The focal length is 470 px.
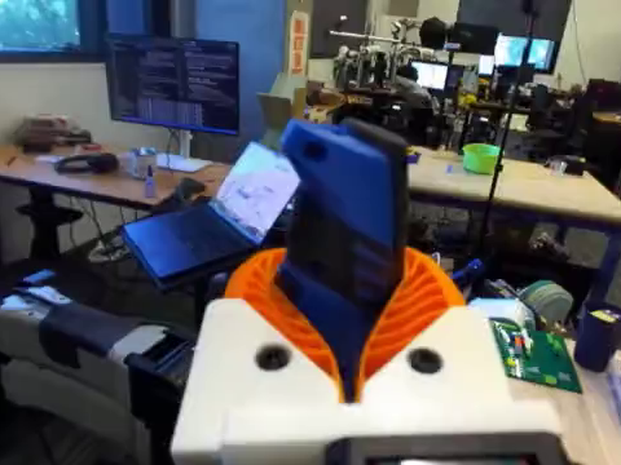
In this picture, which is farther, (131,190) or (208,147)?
(208,147)

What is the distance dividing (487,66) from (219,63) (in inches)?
195.81

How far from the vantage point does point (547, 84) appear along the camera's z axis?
615.4 centimetres

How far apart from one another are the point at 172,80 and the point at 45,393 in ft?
5.546

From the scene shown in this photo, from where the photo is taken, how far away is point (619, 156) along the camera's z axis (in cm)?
530.1

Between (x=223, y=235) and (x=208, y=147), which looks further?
(x=208, y=147)

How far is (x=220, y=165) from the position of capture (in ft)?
6.949

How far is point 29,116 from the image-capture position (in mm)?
2329

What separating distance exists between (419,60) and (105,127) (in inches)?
140.99

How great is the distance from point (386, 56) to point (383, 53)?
0.063 meters

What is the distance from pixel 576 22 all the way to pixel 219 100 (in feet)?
19.118

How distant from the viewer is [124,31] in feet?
9.691

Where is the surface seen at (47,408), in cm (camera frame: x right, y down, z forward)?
(-26.8, 18.0, 49.9)

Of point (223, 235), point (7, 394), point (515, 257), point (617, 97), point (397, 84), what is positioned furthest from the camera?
point (617, 97)

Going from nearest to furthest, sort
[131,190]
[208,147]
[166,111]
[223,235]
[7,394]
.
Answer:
[7,394] < [223,235] < [131,190] < [166,111] < [208,147]

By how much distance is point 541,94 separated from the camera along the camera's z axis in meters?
6.111

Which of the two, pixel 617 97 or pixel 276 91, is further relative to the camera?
pixel 617 97

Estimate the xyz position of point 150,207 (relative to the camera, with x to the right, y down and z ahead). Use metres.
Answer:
(-0.535, -0.085, 1.619)

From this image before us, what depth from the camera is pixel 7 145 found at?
217.1 cm

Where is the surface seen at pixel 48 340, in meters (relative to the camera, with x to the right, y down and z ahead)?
(-0.249, 0.103, 0.465)

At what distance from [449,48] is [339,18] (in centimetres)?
134.0

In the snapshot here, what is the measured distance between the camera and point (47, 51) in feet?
8.139

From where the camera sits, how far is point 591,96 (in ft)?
19.890
